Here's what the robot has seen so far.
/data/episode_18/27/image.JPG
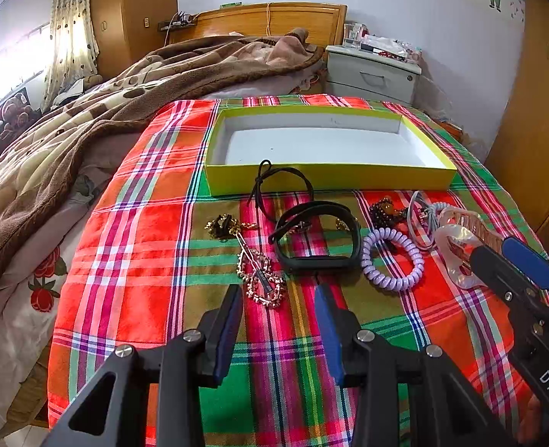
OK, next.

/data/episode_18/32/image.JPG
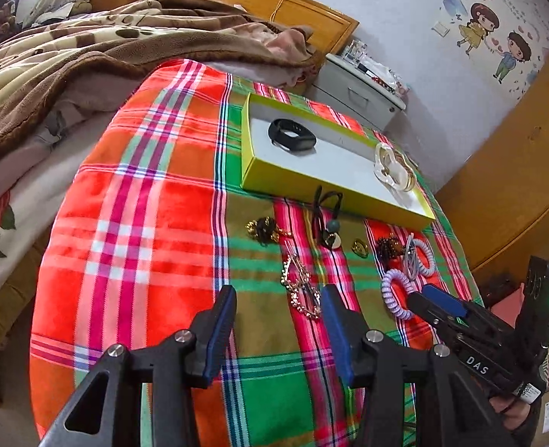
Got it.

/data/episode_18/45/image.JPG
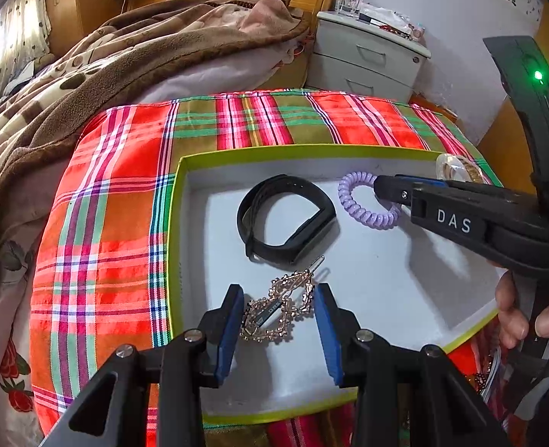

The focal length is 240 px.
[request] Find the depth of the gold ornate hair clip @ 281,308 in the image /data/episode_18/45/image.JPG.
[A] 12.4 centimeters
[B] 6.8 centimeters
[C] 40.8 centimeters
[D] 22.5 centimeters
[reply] [A] 12.4 centimeters
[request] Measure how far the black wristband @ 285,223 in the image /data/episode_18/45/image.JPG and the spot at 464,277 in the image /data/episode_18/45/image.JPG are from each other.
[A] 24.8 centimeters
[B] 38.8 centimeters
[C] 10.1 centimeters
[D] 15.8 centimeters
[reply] [D] 15.8 centimeters
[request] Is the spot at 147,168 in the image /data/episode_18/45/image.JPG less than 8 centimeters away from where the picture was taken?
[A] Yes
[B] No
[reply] [B] No
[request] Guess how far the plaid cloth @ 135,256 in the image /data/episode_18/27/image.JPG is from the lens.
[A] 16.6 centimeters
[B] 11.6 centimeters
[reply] [A] 16.6 centimeters
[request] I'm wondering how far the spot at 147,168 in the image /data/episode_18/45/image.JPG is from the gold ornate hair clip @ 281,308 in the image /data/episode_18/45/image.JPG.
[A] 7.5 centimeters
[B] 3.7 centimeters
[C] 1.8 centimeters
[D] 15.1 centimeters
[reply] [D] 15.1 centimeters
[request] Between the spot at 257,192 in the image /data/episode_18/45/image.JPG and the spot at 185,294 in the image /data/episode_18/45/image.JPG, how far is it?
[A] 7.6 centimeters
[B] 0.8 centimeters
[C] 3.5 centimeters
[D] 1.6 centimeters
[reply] [A] 7.6 centimeters
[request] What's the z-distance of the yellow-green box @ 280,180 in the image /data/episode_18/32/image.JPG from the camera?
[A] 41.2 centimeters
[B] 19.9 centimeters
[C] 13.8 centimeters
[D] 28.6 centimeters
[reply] [B] 19.9 centimeters
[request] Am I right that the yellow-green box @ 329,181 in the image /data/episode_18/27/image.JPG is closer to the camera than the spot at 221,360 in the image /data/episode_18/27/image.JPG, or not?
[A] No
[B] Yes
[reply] [A] No
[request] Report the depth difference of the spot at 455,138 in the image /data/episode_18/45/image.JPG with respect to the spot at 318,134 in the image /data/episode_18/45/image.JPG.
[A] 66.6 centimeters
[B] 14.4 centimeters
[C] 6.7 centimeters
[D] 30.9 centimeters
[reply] [C] 6.7 centimeters
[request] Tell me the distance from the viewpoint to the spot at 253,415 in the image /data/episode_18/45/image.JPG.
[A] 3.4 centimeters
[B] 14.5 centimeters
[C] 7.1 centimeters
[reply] [C] 7.1 centimeters
